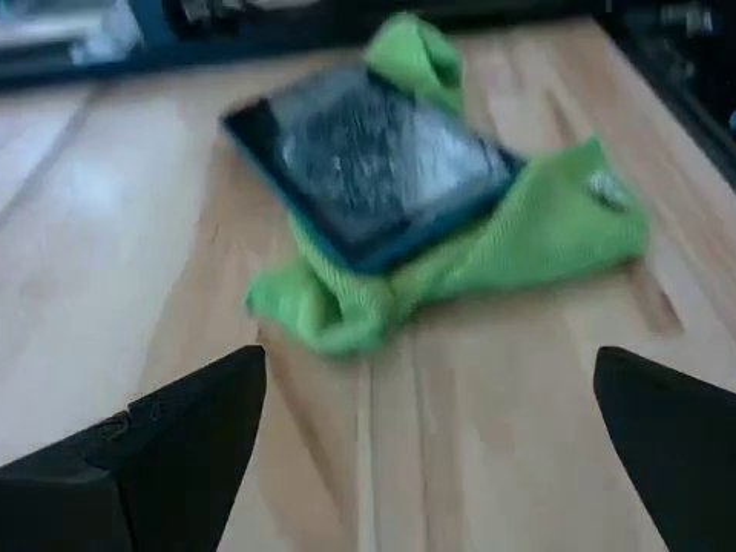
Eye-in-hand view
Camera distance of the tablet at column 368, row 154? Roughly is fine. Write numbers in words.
Two hundred seventy-eight millimetres.
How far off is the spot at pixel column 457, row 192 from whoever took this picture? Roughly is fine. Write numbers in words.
Two hundred forty-five millimetres.
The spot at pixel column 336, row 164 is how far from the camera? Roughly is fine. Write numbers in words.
Two hundred seventy-five millimetres.
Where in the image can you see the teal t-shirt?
Can't see any teal t-shirt.
